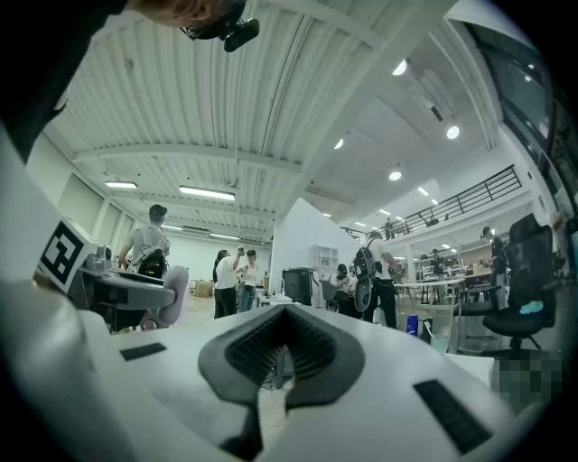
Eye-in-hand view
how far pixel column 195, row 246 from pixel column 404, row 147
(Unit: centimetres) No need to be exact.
868 cm
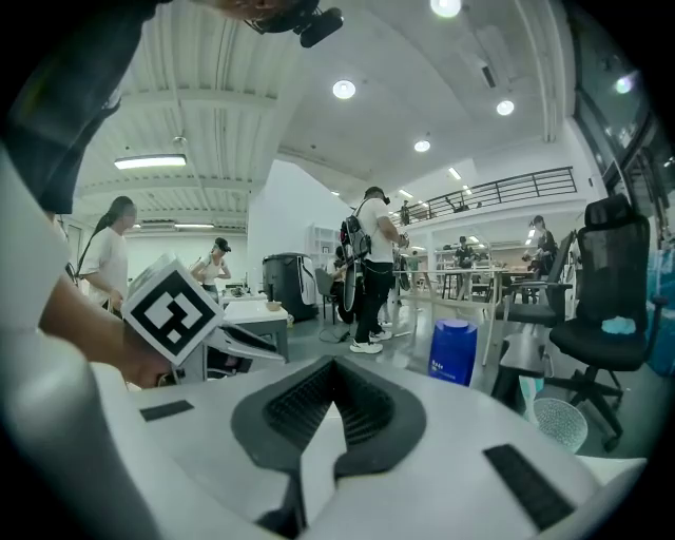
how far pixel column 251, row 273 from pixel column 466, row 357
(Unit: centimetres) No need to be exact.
258 cm
